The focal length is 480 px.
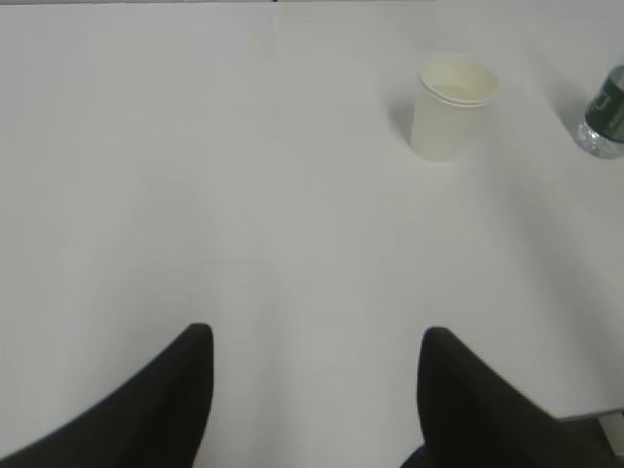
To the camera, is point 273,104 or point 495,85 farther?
point 273,104

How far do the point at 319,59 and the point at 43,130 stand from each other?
12.34 inches

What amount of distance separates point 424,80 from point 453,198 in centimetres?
11.5

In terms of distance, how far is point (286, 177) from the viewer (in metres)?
0.46

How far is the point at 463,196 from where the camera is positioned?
46.6 centimetres

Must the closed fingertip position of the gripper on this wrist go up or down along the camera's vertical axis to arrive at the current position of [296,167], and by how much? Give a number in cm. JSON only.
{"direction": "up", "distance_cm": 8.1}

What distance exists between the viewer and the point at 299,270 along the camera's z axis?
0.40 meters

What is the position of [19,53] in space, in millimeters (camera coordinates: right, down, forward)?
(-330, -184, 542)

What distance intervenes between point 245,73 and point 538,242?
0.36 meters

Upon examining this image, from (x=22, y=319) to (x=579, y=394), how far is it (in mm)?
409

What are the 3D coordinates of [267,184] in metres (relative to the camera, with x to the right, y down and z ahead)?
(-0.043, -0.030, 0.453)

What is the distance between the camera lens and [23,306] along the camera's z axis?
1.169ft

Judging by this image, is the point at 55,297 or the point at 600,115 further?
the point at 600,115

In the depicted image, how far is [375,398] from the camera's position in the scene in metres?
0.34

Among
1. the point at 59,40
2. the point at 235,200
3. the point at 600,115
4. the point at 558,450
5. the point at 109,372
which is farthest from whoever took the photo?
the point at 59,40

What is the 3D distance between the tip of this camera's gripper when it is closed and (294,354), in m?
0.24

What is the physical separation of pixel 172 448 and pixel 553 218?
0.45m

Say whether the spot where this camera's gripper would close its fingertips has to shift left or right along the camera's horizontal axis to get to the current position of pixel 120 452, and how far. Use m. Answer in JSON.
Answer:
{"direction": "left", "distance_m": 0.029}

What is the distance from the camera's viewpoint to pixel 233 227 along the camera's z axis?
0.42 meters

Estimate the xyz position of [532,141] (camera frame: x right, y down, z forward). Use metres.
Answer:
(0.239, -0.082, 0.526)

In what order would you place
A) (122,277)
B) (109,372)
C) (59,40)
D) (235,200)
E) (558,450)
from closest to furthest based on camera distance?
1. (558,450)
2. (109,372)
3. (122,277)
4. (235,200)
5. (59,40)

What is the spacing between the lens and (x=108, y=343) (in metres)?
0.34

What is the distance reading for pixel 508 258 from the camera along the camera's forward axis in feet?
1.39

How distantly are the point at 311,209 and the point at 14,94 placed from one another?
1.098 ft

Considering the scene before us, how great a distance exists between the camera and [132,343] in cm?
34.6

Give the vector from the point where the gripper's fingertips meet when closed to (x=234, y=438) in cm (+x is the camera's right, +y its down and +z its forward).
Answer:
(-5.4, 11.2, 19.3)

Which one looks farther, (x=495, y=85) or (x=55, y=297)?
(x=495, y=85)
